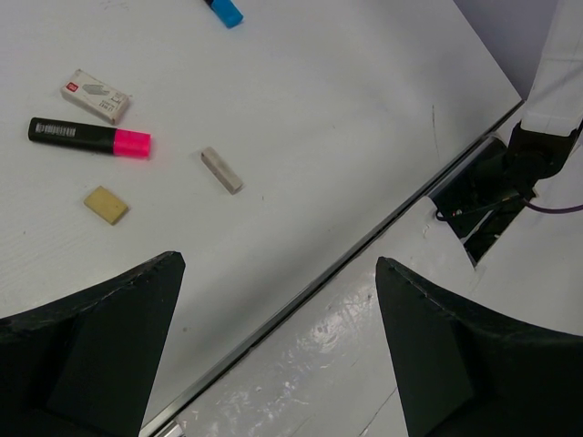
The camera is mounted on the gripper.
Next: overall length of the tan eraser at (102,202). 3.4 centimetres
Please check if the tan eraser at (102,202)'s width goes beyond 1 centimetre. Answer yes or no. yes
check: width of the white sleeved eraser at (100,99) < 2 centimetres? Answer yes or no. no
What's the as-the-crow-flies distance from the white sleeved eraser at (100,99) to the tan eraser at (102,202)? 10.5 centimetres
